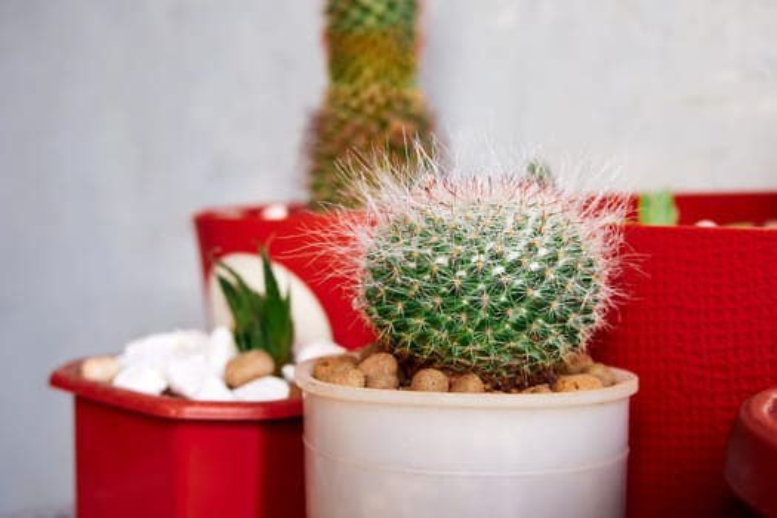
From the viewpoint of this photo, the white stone in pot at (264,389) is 52.7 cm away.
Going straight from the aloe plant at (259,313) to the red pot rim at (167,403) covers 7.7 cm.
Along the depth axis, the aloe plant at (259,313) lies beyond the white pot rim at (466,398) by 14.7 cm.
